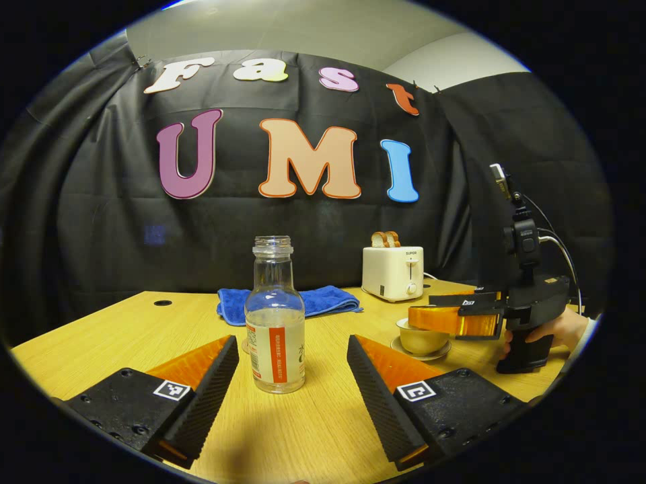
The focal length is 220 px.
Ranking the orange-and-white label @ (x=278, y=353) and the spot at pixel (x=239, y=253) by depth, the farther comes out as the spot at pixel (x=239, y=253).
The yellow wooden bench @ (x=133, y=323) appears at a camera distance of 289 mm.
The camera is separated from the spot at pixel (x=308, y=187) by 648 mm.
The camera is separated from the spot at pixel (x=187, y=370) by 79 mm.
